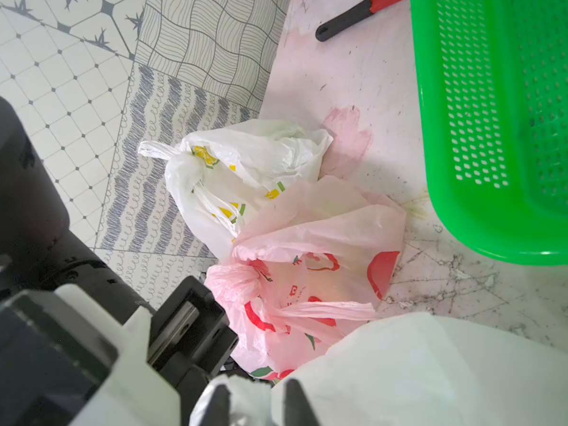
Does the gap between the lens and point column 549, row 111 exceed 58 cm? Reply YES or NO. NO
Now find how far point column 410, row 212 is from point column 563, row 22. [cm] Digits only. 19.9
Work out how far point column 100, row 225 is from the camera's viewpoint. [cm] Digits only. 61.3
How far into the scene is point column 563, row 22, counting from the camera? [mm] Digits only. 302
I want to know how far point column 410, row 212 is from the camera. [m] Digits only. 0.391
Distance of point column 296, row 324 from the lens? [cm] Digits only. 31.5
